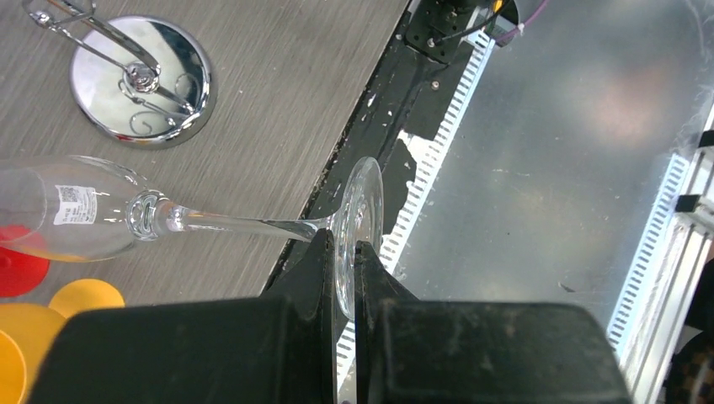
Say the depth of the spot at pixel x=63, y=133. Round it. Depth: 15 in.
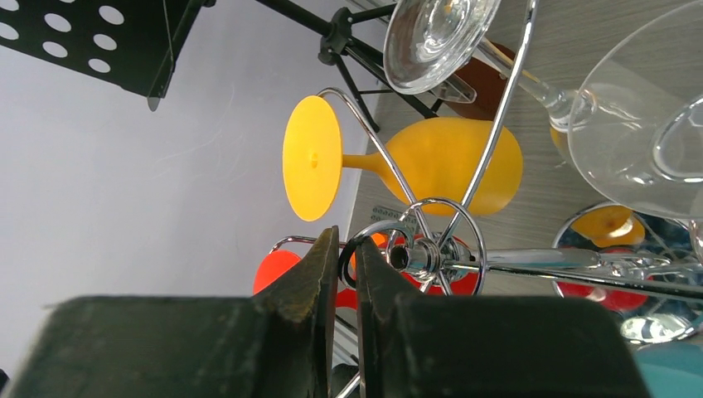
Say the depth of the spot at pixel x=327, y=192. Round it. Depth: 8 in.
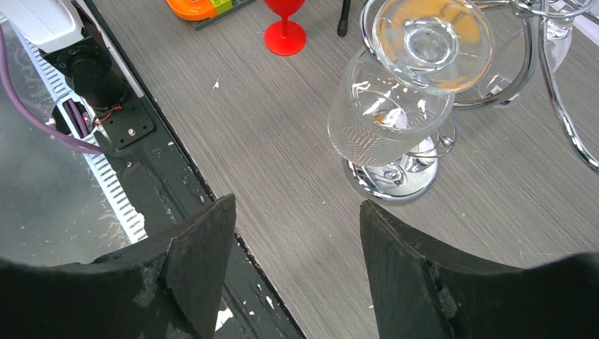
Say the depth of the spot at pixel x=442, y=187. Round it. Depth: 18 in.
